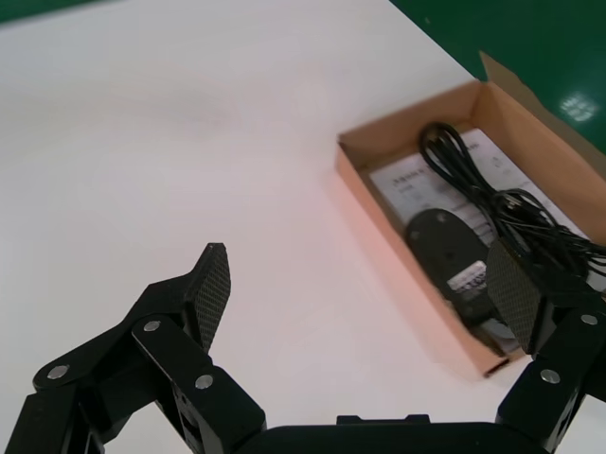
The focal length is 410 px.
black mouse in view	yes
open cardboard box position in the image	547,137
